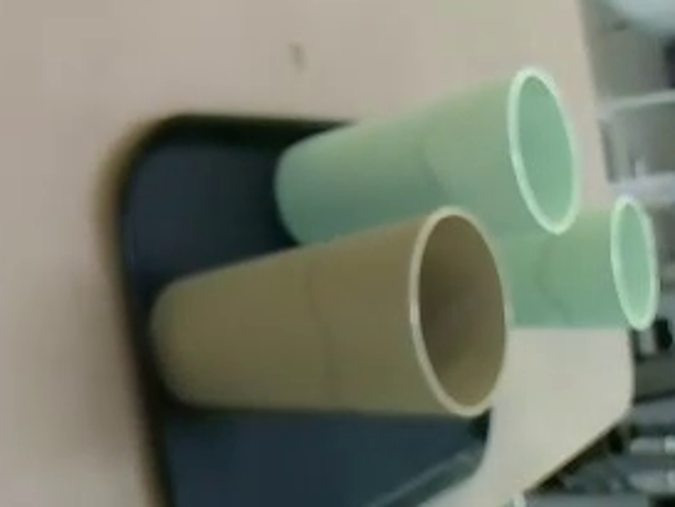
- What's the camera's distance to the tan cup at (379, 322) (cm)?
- Close to 34.7 centimetres.
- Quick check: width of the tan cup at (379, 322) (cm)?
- 6.9 centimetres, roughly.
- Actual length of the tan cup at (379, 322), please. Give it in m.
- My estimate is 0.167 metres.
